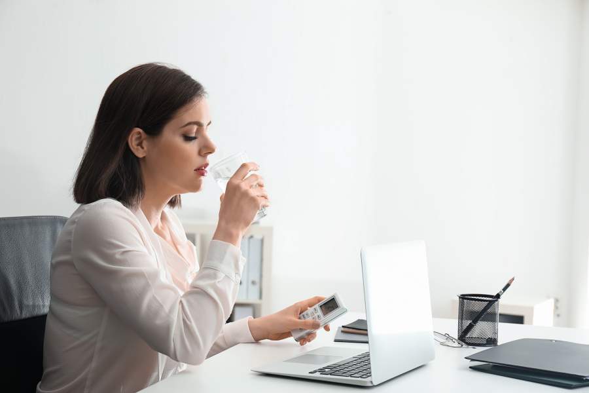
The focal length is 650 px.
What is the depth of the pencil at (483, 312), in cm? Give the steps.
Edges: (513, 277), (459, 340)
Real size parallel to the image plane ≈ 18.3 cm
Size in pixels = √((513 - 459)² + (340 - 277)²) = 83 px
Distance from the camera = focal length · real size / size in pixels = 650 · 18.3 / 83 = 143.3 cm
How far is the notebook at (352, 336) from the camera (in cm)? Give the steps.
Edges: (334, 336), (368, 338)
Real size parallel to the image plane ≈ 7.9 cm
Size in pixels = √((368 - 334)² + (338 - 336)²) = 34 px
Distance from the camera = focal length · real size / size in pixels = 650 · 7.9 / 34 = 151.0 cm
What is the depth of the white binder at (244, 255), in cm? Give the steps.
Edges: (244, 237), (242, 300)
Real size parallel to the image plane ≈ 31.3 cm
Size in pixels = √((244 - 242)² + (300 - 237)²) = 63 px
Distance from the camera = focal length · real size / size in pixels = 650 · 31.3 / 63 = 322.9 cm
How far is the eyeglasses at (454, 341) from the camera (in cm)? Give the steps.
Edges: (434, 339), (475, 347)
Real size parallel to the image plane ≈ 9.3 cm
Size in pixels = √((475 - 434)² + (347 - 339)²) = 42 px
Distance from the camera = focal length · real size / size in pixels = 650 · 9.3 / 42 = 143.9 cm
